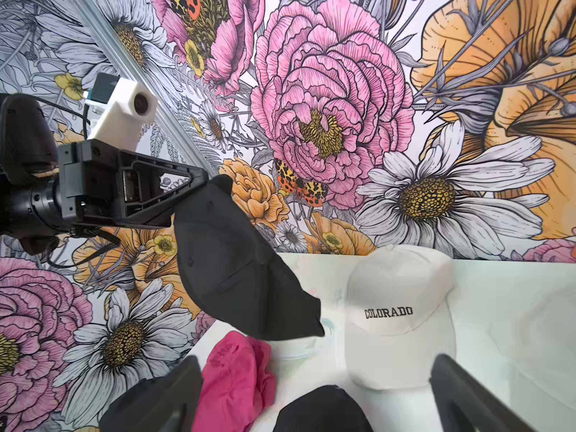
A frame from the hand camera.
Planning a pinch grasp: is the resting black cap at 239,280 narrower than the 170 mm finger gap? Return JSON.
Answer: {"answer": true}
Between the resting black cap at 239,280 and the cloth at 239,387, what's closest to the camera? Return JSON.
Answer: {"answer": "resting black cap"}
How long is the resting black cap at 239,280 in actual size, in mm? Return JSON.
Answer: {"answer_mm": 166}
